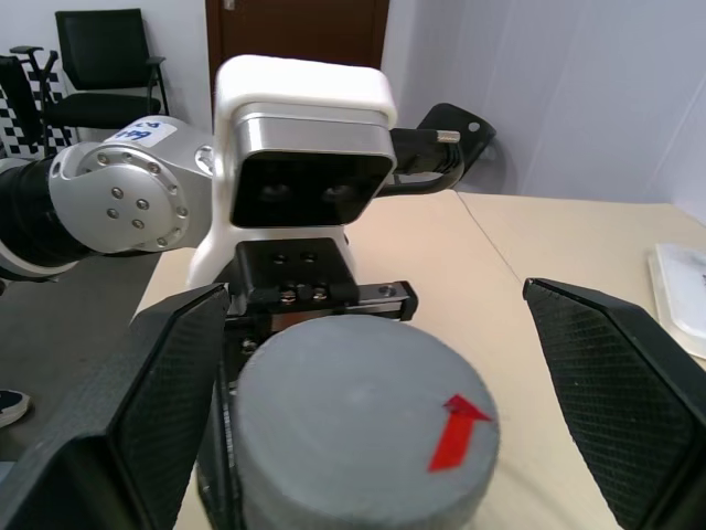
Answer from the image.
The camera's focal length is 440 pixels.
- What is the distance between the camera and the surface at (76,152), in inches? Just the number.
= 7.9
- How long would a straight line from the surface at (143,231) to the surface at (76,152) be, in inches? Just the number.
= 1.8
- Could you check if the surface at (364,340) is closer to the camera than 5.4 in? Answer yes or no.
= yes
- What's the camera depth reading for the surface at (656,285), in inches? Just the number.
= 19.0
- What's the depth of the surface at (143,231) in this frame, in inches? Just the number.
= 8.2
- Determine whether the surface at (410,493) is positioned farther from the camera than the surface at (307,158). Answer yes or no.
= no
